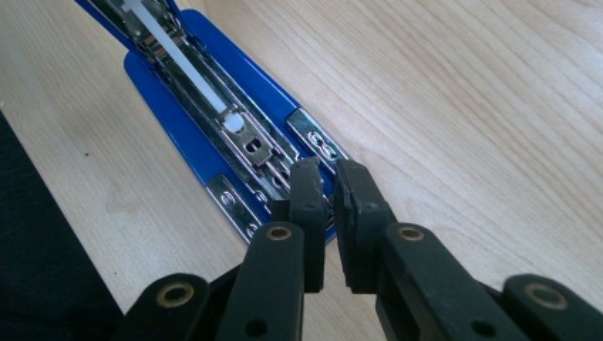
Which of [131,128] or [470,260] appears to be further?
[131,128]

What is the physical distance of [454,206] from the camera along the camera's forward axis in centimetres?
13.2

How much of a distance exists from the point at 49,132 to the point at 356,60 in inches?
6.40

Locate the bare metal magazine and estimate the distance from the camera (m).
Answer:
[214, 100], 0.134 m

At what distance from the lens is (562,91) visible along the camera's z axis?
0.139 meters

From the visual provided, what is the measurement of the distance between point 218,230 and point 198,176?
0.026 m

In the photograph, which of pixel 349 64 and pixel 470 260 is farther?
pixel 349 64

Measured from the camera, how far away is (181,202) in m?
0.144

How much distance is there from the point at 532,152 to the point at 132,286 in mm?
186

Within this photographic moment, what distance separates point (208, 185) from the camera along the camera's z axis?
13.8 centimetres

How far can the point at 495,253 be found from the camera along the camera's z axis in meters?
0.126

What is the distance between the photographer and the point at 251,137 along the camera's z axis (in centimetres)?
13.5

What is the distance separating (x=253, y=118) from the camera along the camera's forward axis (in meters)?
0.138

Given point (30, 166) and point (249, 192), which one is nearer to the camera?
point (249, 192)

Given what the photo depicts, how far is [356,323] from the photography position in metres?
0.125

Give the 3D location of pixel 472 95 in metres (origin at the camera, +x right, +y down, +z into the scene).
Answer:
(0.080, -0.035, 0.143)

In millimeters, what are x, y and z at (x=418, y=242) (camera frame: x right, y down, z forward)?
(25, 15, 65)

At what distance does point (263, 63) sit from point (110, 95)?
83mm
